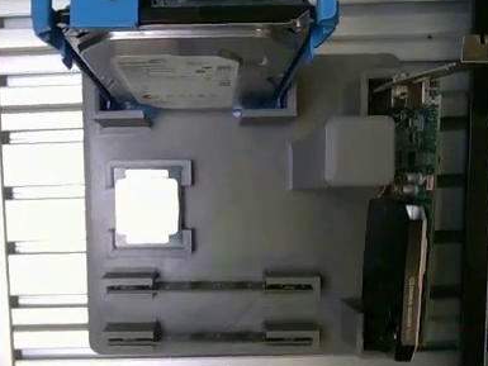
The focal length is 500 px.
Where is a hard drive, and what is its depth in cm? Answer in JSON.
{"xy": [175, 47], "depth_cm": 20.9}
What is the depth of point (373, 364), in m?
0.36
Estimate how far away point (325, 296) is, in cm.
34.6
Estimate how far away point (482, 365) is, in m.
0.34
